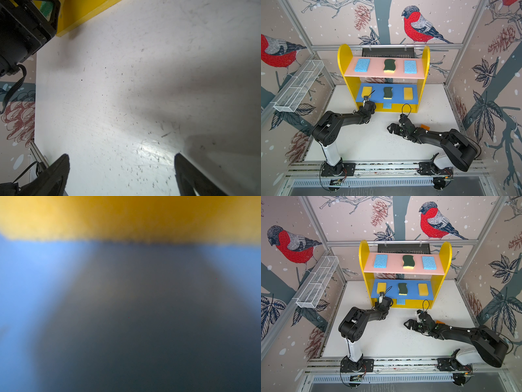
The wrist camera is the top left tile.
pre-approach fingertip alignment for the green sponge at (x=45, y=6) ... Left by 13.5 cm; up by 13.3 cm
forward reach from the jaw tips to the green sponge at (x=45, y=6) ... 17.2 cm
